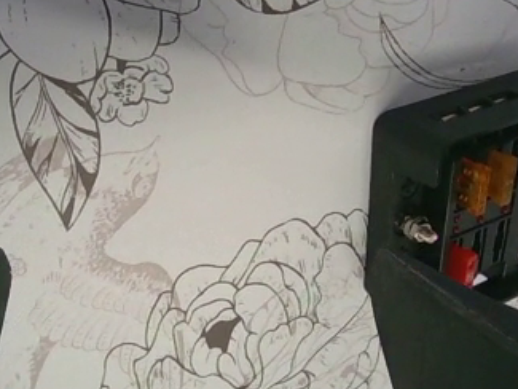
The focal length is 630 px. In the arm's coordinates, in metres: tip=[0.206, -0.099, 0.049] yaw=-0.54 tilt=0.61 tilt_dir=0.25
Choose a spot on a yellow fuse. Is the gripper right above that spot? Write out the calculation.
Yellow fuse: pixel (504, 166)
Going straight down, the gripper lands at: (105, 184)
Gap right in the picture ≈ 0.134 m
Gap up in the picture ≈ -0.008 m (measured in the arm's xy plane; from this camera angle, the point appears above the landing spot)
Picture right, in the arm's axes = (cos(yaw), sin(yaw)) = (cos(-0.54), sin(-0.54)) = (0.858, -0.514)
Picture up, in the arm's axes = (-sin(yaw), cos(yaw)) = (0.514, 0.858)
Move = gap right · picture right + gap up · picture up = 0.134 · (0.858, -0.514) + (-0.008) · (0.514, 0.858) = (0.111, -0.076) m
New position = tip + move = (0.206, -0.099) + (0.111, -0.076) = (0.317, -0.175) m
Length of the move = √(0.111² + (-0.076)²) = 0.135 m
Lined up (within 0.02 m)? 0.135 ≥ 0.02, so no
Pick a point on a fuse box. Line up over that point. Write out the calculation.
Fuse box: pixel (461, 158)
Going straight down, the gripper lands at: (105, 184)
Gap right in the picture ≈ 0.121 m
Gap up in the picture ≈ -0.005 m (measured in the arm's xy plane; from this camera angle, the point appears above the landing spot)
Picture right, in the arm's axes = (cos(yaw), sin(yaw)) = (cos(-0.54), sin(-0.54)) = (0.858, -0.514)
Picture up, in the arm's axes = (-sin(yaw), cos(yaw)) = (0.514, 0.858)
Move = gap right · picture right + gap up · picture up = 0.121 · (0.858, -0.514) + (-0.005) · (0.514, 0.858) = (0.101, -0.066) m
New position = tip + move = (0.206, -0.099) + (0.101, -0.066) = (0.307, -0.165) m
Length of the move = √(0.101² + (-0.066)²) = 0.121 m
Lined up to begin with (within 0.02 m)? 0.121 ≥ 0.02, so no
